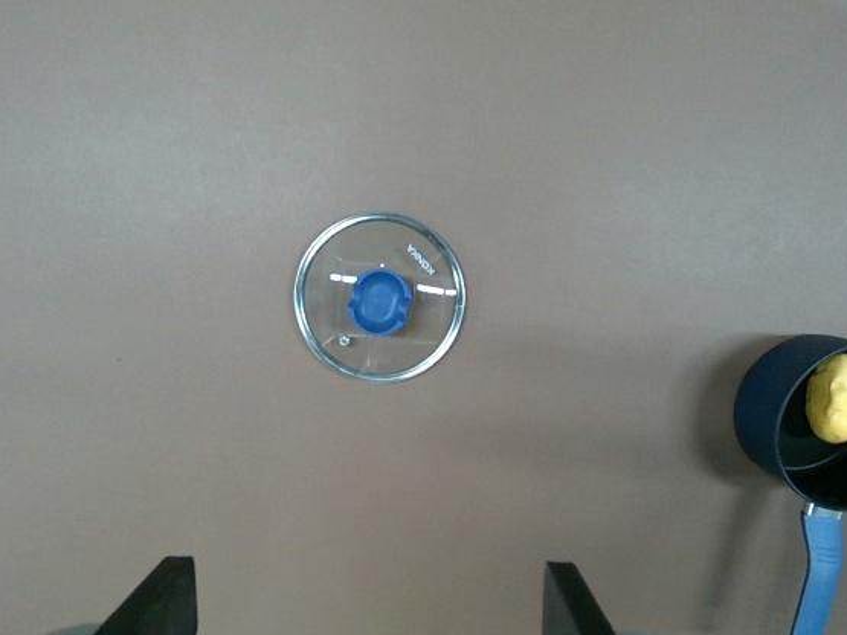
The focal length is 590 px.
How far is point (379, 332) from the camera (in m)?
0.555
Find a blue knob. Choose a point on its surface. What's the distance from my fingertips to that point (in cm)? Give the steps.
Where the fingertips would meet: at (370, 596), depth ≈ 16.4 cm
Blue knob: at (380, 301), depth ≈ 54.4 cm
Ahead = object depth − fingertip depth = 54.4 − 16.4 = 38.0 cm
Right of the fingertips ≈ -1.4 cm
Down from the fingertips ≈ -12.8 cm
Distance = √(ahead² + right² + down²) = √(38.0² + (-1.4)² + (-12.8)²) = 40.1 cm
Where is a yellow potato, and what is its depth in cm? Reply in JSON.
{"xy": [846, 382], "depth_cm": 56.9}
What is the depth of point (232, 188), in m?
0.578
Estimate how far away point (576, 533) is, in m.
0.658
